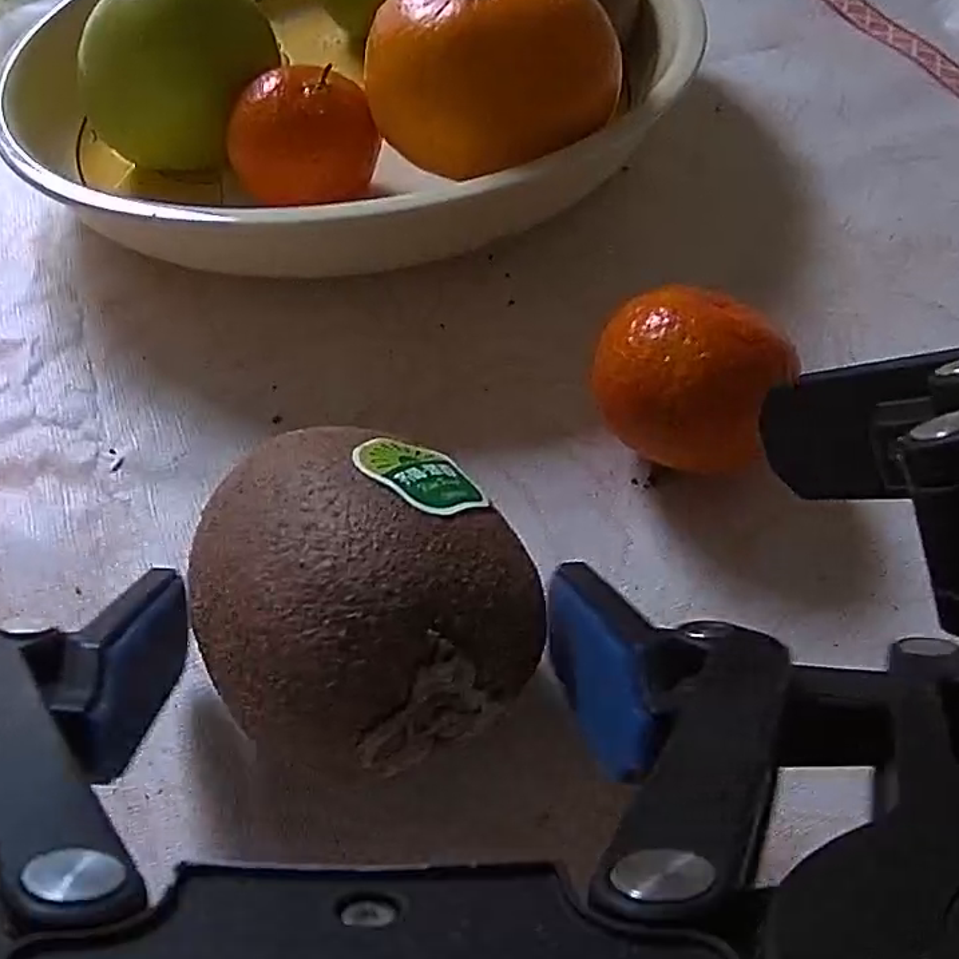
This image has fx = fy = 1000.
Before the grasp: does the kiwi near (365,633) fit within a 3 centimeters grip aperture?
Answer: No
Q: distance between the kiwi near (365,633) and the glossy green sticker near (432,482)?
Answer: 2.4 centimeters
